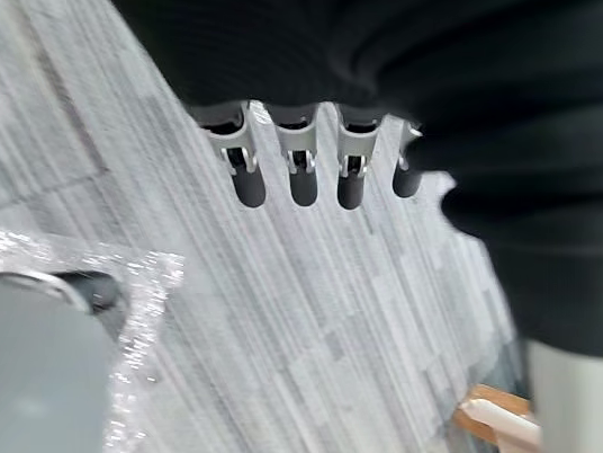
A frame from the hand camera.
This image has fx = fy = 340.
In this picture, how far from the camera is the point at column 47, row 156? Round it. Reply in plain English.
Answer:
The estimated depth of the point at column 47, row 156 from the camera is 46 centimeters.
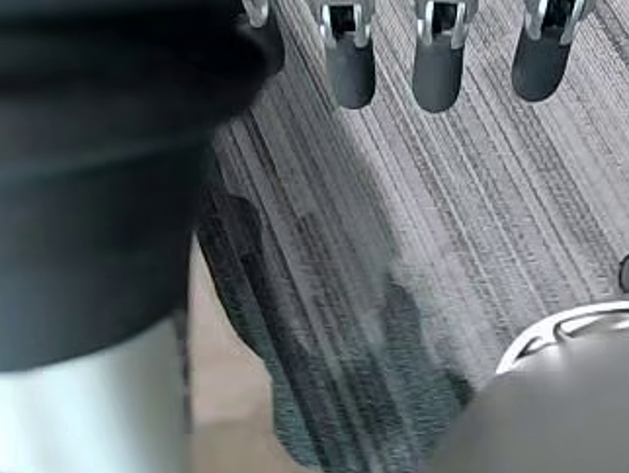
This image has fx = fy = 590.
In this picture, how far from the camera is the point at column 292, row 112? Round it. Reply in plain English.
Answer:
The estimated depth of the point at column 292, row 112 from the camera is 72 centimeters.
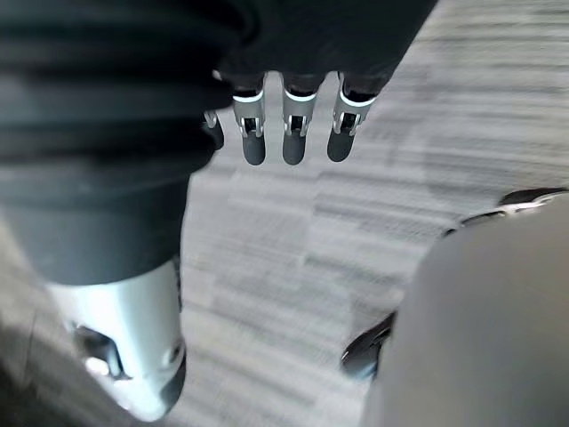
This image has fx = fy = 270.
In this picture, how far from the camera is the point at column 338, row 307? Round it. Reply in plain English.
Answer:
The estimated depth of the point at column 338, row 307 from the camera is 58 centimeters.
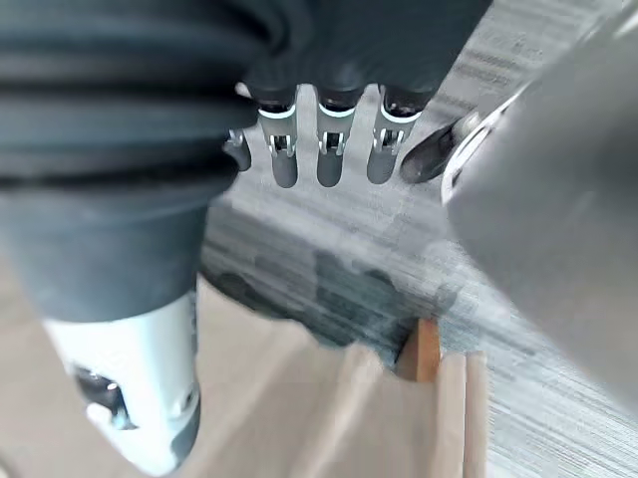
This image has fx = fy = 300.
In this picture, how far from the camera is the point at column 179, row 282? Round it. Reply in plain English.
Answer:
The estimated depth of the point at column 179, row 282 from the camera is 6 centimeters.
